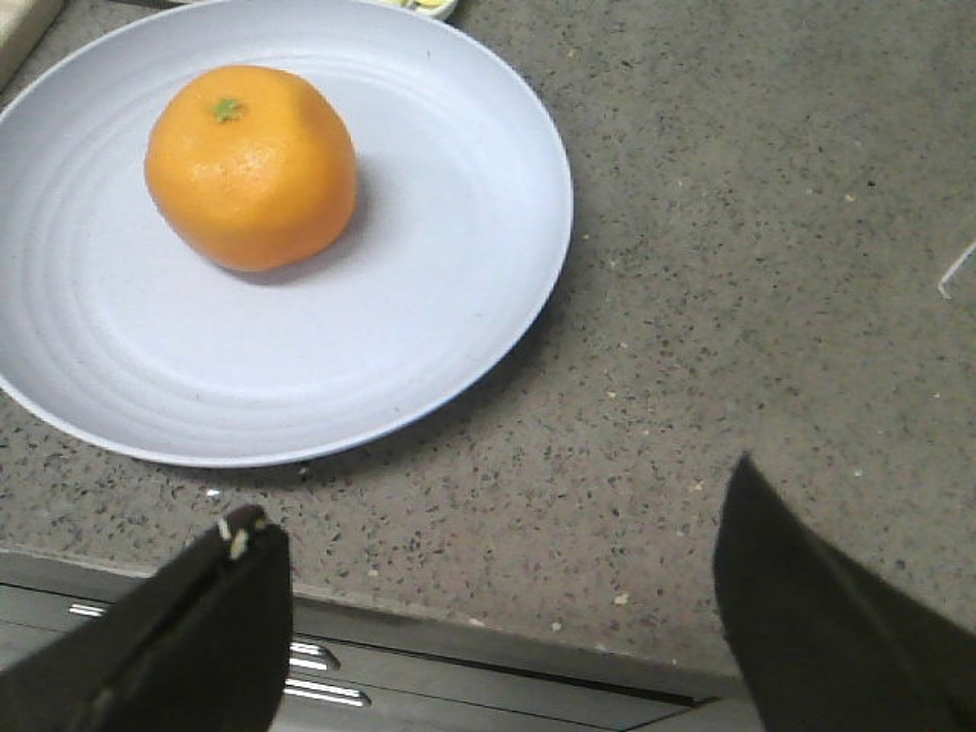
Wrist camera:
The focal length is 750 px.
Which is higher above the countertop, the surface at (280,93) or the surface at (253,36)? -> surface at (280,93)
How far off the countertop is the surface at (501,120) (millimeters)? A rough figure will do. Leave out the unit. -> 18
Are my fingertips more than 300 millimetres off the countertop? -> Nope.
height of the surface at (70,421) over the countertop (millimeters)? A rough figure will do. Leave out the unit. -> 24
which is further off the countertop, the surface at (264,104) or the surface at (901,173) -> surface at (264,104)
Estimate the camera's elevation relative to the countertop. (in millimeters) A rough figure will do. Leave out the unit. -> 244
